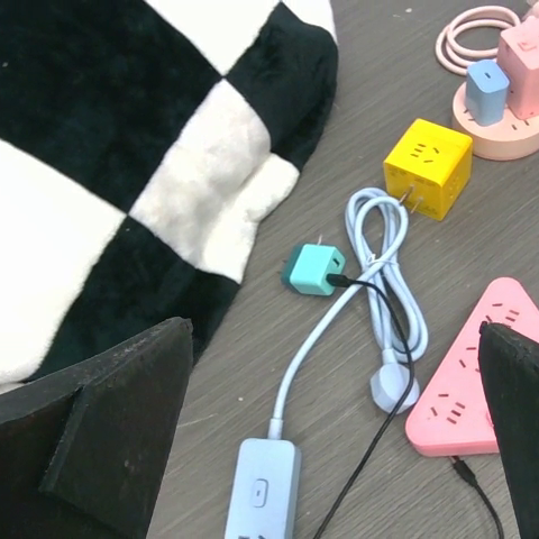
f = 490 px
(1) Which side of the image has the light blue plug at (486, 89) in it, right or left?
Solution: right
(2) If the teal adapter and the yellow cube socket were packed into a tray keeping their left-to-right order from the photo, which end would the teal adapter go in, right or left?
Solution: left
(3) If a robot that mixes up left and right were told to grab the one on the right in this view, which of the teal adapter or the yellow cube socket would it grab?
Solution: the teal adapter
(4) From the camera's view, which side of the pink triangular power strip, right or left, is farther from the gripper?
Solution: right
